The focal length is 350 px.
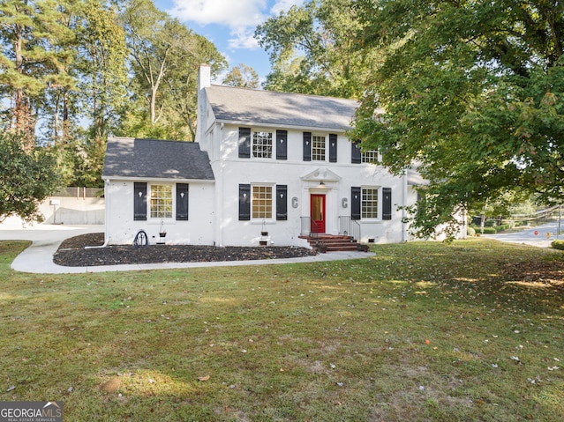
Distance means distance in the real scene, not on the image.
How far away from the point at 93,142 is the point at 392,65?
27527 mm

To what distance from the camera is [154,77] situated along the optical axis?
3389cm

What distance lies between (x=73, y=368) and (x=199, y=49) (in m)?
34.5

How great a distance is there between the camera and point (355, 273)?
31.1 ft

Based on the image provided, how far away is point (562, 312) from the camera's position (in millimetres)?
6278

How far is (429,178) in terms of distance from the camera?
376 inches

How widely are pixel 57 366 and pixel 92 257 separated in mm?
8248

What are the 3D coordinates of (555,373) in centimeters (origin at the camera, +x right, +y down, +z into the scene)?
(305, 182, 388)

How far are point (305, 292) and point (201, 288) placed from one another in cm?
220

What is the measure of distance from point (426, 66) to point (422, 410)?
6.37m

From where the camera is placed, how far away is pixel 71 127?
29525mm

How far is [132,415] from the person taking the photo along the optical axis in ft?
9.73

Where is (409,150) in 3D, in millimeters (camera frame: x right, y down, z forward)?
(2877, -1368, 7824)

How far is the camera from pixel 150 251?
41.5 feet

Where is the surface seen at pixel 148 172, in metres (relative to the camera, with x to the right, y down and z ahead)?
(-5.58, -1.63, 14.60)

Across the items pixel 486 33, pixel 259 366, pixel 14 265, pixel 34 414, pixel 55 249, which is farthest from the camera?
pixel 55 249

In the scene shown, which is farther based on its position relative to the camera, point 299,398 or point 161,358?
point 161,358

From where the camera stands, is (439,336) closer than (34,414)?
No

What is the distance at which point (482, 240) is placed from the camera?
18.2 metres

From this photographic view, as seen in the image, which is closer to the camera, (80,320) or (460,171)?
(80,320)

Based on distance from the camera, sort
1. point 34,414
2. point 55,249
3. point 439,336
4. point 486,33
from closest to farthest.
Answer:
point 34,414 → point 439,336 → point 486,33 → point 55,249

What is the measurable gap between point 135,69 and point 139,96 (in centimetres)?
379

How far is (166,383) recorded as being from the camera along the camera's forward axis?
3.45 meters
